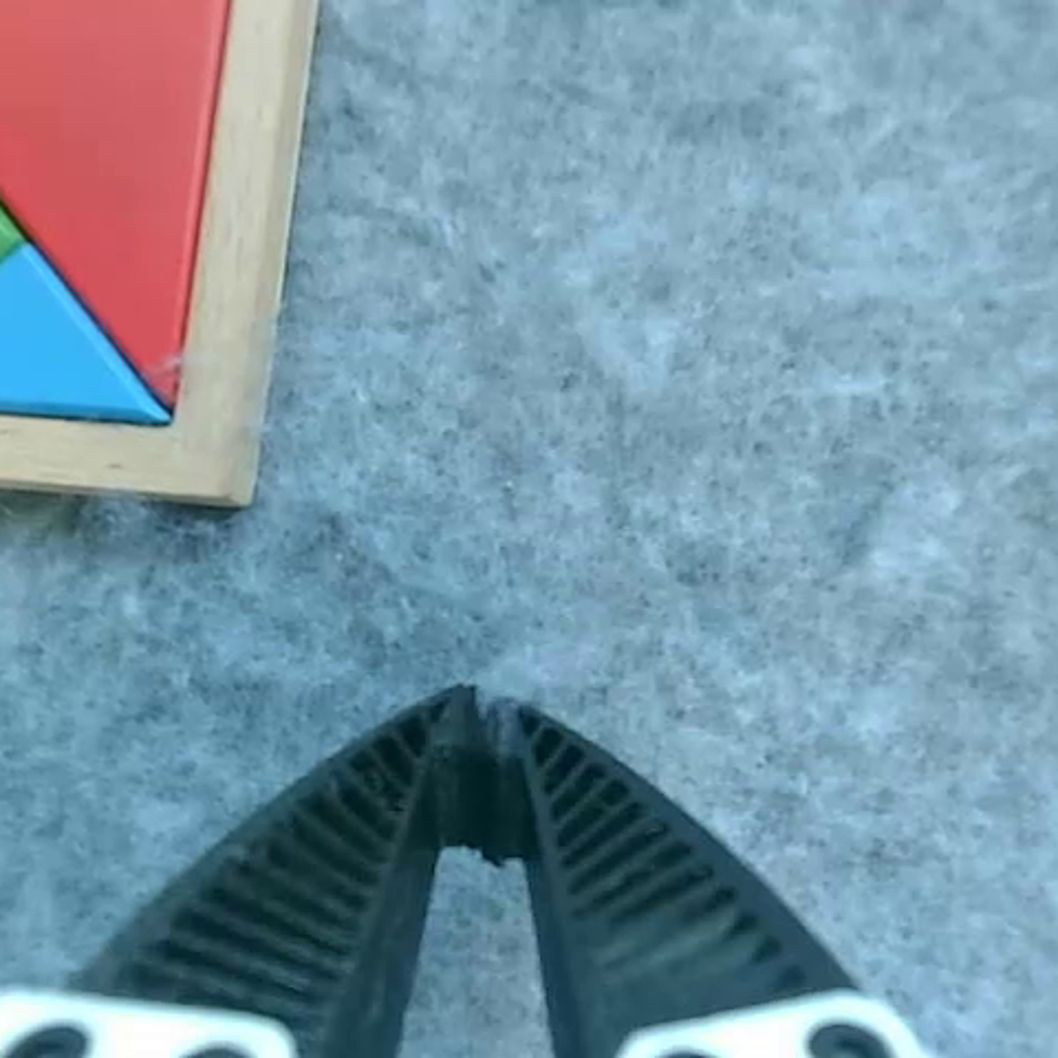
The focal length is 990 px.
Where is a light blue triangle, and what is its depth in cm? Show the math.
Position in the image: (16, 347)
Opposite edges: (5, 411), (17, 251)
Apparent span = √((17 − 5)² + (411 − 251)²) = 160 px
Real span ≈ 2.3 cm
Depth = focal length × real span ÷ apparent span = 990 × 2.3 ÷ 160 = 14.2 cm
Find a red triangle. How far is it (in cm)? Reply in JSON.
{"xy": [73, 100], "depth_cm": 14.2}
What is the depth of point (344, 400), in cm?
14.3
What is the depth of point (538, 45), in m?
0.149
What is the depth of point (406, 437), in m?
0.141
